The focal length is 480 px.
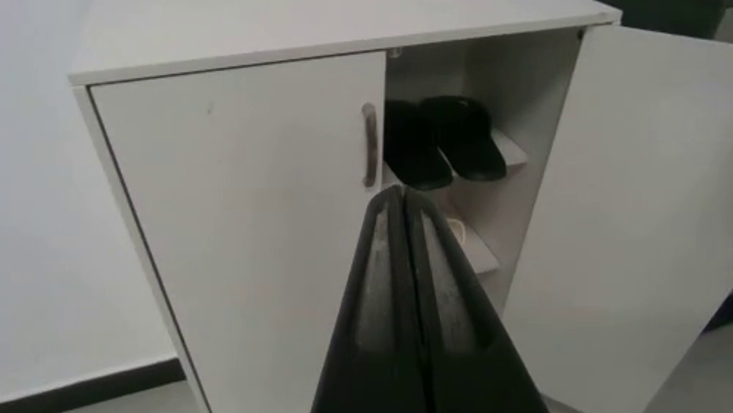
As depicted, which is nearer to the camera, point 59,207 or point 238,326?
point 238,326

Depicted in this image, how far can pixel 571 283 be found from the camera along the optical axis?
530 mm

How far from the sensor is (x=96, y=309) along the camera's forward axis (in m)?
0.64

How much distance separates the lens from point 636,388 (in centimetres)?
56.6

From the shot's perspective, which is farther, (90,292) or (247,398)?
(90,292)

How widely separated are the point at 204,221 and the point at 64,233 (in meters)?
0.32

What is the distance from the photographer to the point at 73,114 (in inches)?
19.41

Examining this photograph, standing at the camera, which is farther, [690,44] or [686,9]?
[686,9]

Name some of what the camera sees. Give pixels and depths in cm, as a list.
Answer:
- cabinet (334,12): 36.9 cm

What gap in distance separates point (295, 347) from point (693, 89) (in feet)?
1.35

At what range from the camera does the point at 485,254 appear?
2.058 ft

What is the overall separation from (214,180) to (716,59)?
0.37 metres

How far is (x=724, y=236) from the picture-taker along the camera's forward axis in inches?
16.78

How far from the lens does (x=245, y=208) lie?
0.36 metres

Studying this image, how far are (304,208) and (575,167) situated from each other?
257 millimetres

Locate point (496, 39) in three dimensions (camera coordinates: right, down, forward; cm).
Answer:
(14.0, -18.0, 53.3)

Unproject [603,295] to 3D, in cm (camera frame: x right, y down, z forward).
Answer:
(25.3, 9.6, 51.8)

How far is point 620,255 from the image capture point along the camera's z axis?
0.48m
